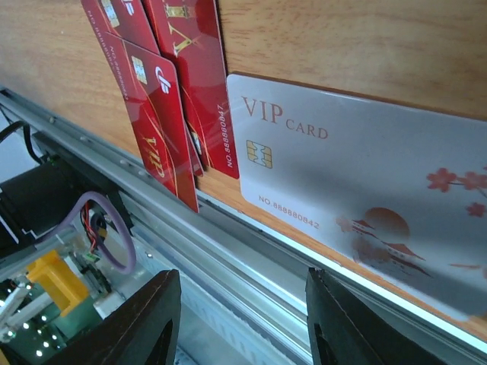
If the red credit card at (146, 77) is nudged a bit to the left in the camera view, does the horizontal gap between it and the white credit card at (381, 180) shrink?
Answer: No.
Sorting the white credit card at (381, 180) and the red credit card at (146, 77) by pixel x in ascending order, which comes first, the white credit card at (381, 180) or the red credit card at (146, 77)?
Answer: The red credit card.
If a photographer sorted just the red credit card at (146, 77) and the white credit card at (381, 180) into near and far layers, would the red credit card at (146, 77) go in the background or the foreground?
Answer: The background.
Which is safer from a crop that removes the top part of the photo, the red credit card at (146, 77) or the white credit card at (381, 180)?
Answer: The white credit card.
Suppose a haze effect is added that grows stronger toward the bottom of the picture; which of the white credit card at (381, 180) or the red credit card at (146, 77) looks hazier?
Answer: The white credit card.
